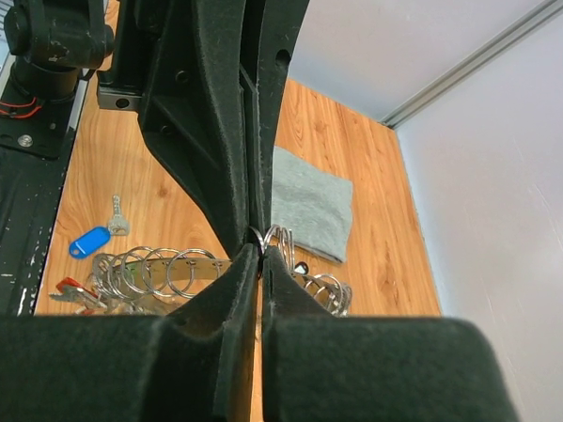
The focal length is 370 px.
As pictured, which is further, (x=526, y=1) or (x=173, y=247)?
(x=526, y=1)

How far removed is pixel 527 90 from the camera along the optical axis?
2.393ft

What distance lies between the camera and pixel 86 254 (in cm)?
39.8

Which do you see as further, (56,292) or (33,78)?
(33,78)

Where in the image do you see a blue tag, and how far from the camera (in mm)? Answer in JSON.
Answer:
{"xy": [91, 242], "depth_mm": 403}

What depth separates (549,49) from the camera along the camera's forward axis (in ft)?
2.34

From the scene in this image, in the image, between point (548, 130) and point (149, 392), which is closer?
point (149, 392)

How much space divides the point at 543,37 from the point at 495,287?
0.51 m

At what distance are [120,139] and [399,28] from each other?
60.4 centimetres

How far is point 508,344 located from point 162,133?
73.3 cm

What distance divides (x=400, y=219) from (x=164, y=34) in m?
0.74

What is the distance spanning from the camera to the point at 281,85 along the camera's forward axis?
0.498 feet

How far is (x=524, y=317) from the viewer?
65.2 cm

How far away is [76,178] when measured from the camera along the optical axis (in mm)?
428

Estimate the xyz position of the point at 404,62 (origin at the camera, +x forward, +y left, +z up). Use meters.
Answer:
(0.830, -0.281, 0.339)

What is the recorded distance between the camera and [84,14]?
1.149 ft

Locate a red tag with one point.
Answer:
[67, 288]

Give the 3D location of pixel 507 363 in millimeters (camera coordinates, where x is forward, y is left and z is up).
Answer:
(658, -405, -274)

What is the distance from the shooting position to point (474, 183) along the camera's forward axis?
0.78 m
